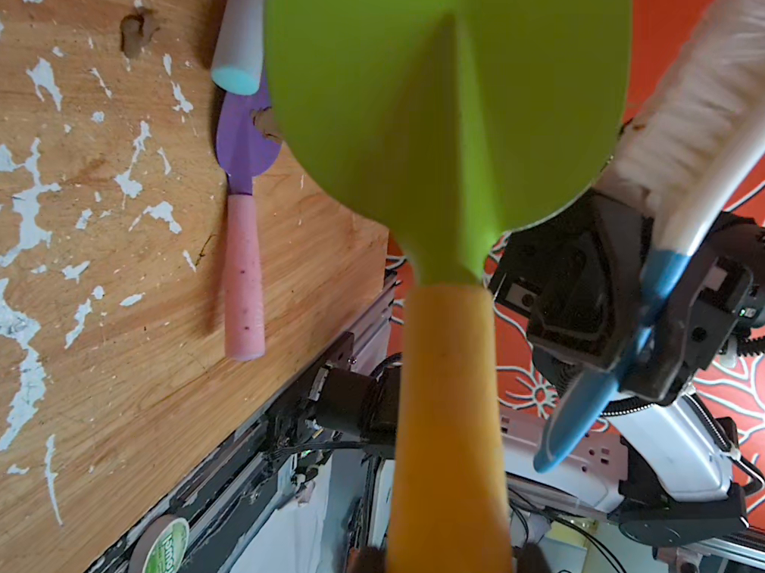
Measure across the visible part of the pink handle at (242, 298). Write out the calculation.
Real size ≈ 10.3 cm
Edge pixels: (236, 194), (246, 360)
Size in pixels = √((246 − 236)² + (360 − 194)²) = 166 px
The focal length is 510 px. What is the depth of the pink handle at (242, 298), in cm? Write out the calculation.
Depth = focal length × real size / size in pixels = 510 × 10.3 / 166 = 31.6 cm
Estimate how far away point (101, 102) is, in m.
0.231
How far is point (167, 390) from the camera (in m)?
0.318
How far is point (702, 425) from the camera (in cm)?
42.1
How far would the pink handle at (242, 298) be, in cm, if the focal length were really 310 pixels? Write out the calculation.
Depth = focal length × real size / size in pixels = 310 × 10.3 / 166 = 19.2 cm
